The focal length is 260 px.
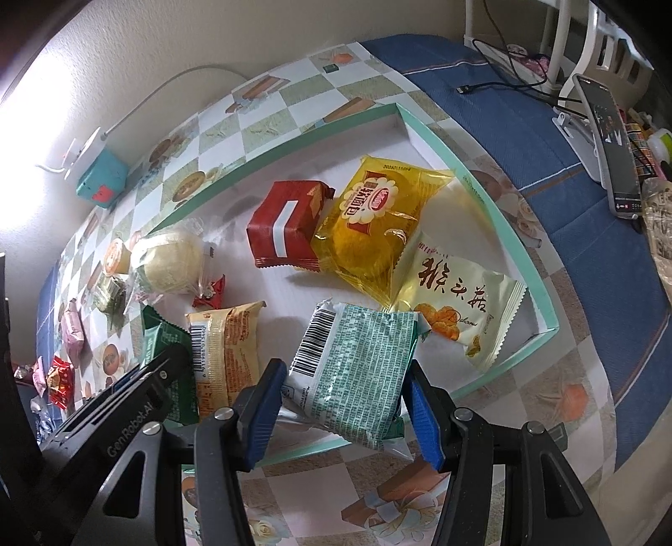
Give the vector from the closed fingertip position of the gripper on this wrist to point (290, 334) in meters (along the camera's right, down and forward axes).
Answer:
(-0.036, -0.010, 0.048)

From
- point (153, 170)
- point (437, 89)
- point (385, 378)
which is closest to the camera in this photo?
point (385, 378)

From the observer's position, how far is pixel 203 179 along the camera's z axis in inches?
9.63

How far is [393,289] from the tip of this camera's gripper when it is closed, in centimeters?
5.6

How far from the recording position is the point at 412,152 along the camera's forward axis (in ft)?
0.644

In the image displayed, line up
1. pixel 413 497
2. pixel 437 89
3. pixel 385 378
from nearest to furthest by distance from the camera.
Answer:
pixel 385 378 < pixel 413 497 < pixel 437 89

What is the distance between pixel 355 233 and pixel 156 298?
0.173 meters

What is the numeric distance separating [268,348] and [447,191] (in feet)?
0.592

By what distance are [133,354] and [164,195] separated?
0.655 feet

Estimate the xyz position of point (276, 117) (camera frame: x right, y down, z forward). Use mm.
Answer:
(-76, -212, 247)

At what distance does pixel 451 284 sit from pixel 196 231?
0.658ft

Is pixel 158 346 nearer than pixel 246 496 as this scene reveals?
Yes

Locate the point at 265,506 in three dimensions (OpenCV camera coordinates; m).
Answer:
(-0.059, 0.166, 0.148)

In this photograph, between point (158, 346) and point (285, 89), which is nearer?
point (158, 346)

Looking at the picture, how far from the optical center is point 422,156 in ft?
0.633

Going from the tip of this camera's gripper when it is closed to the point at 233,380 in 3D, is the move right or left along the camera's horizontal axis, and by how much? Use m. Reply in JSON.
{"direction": "left", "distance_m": 0.066}

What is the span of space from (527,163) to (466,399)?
219mm

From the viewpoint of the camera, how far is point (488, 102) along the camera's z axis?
20.0 cm

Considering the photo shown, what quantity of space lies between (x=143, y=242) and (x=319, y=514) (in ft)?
0.863

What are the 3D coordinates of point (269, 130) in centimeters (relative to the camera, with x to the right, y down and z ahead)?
(-8.1, -18.8, 24.2)

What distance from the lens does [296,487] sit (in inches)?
5.88

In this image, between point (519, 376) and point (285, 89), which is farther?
point (285, 89)

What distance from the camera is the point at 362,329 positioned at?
11.2cm

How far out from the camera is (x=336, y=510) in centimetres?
13.9

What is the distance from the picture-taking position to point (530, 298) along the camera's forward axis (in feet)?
0.453

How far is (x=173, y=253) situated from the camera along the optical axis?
170 millimetres

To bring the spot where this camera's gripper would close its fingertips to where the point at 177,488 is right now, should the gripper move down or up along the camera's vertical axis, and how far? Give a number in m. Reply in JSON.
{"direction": "down", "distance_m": 0.023}
